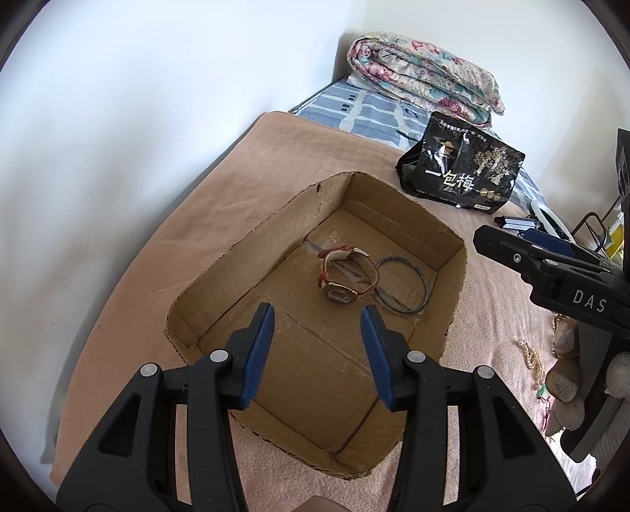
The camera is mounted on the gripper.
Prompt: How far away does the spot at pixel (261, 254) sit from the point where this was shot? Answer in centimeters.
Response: 21.5 centimeters.

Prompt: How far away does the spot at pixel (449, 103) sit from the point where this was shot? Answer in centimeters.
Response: 80.7 centimeters.

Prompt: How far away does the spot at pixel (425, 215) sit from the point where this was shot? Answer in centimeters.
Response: 25.5 centimeters.

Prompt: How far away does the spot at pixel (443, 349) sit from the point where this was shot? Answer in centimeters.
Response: 15.5 centimeters.

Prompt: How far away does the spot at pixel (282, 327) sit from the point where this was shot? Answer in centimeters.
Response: 20.6 centimeters.

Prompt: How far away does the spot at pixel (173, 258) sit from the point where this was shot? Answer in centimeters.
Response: 23.0 centimeters.

